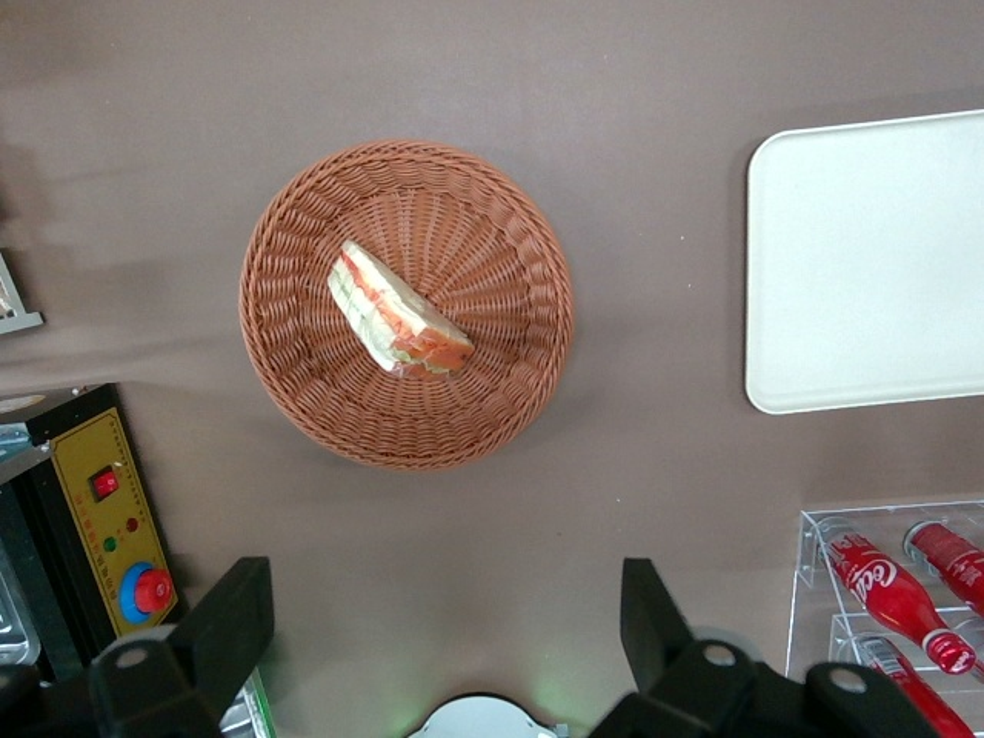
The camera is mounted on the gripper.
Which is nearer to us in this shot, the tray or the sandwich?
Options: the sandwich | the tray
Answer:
the sandwich
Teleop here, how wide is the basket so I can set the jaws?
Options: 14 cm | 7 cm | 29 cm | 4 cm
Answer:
29 cm
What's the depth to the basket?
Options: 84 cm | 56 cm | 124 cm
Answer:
56 cm
